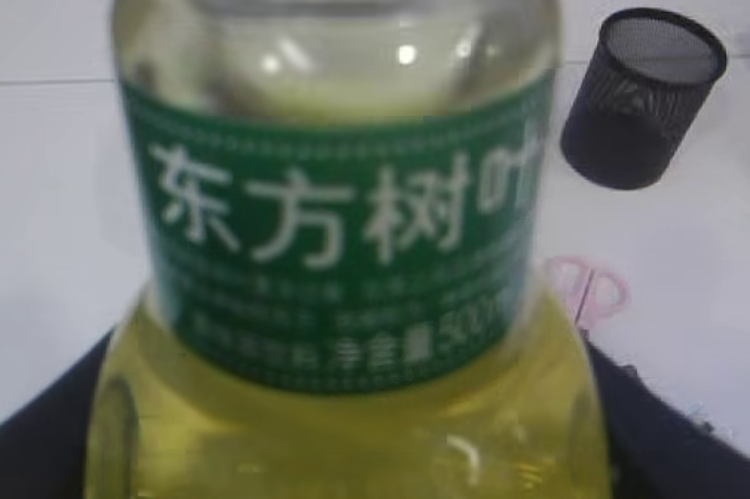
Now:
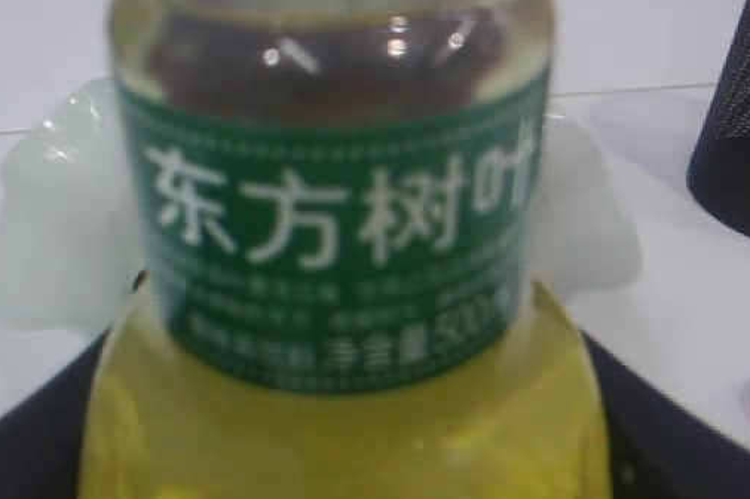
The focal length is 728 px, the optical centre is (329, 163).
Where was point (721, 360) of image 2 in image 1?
[540, 248]
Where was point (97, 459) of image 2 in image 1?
on the gripper
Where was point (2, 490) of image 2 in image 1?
on the gripper
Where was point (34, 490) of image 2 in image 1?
on the gripper
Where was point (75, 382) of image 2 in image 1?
on the gripper
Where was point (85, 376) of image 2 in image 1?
on the gripper
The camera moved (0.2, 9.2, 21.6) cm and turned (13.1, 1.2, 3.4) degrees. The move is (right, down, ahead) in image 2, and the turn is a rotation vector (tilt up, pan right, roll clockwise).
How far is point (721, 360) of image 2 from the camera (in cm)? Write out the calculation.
Same point in image 1: (540, 248)
Lens distortion: small
Corrected for the turn = (540, 248) rotated by (-13.1, -1.2, -3.4) degrees = (544, 410)
Shift in x = 544 - 721 = -177 px
Pixels from centre = 544 - 329 = 215 px
Depth = (focal length * move right - pixels from centre * move ahead) / shift = (728 * 0.2 - 215 * 21.6) / (-177) = (145.6 - 4644) / (-177) = -4498.4 / (-177) = 25.4 cm
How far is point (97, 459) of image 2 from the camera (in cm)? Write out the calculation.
Same point in image 1: it moves with the camera, so can't triangulate
Depth by eye ~ 8.8 cm
